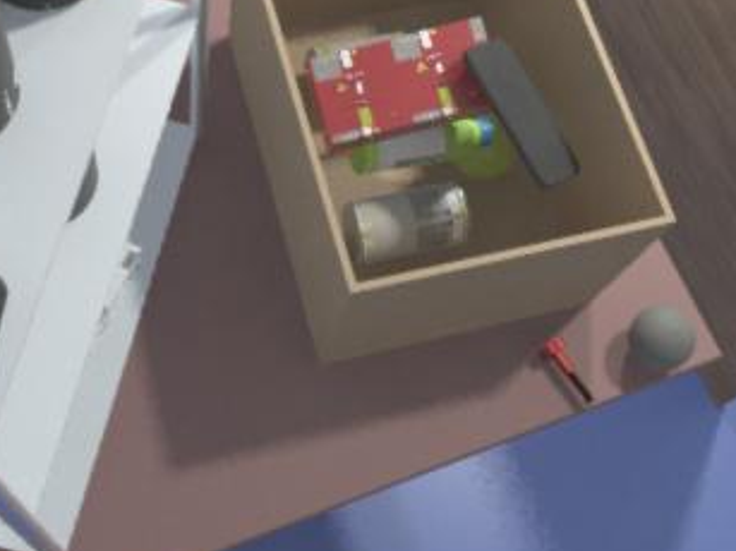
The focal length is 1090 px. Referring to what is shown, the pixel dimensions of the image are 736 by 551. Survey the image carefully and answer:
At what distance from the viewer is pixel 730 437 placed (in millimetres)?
1897

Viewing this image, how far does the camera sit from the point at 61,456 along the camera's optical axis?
1.027 m

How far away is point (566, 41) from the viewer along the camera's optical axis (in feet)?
3.557

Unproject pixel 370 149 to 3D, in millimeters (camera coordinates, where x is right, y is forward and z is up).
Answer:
(2, 1061, 123)

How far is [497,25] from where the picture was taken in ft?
4.057

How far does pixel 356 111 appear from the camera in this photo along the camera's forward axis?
102.2cm

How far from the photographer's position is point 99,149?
0.899m

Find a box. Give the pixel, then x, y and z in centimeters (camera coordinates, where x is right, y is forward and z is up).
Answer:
(396, 87), at (2.6, 102.9, 17.8)

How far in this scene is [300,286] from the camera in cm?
112.0

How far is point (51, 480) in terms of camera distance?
101.8cm
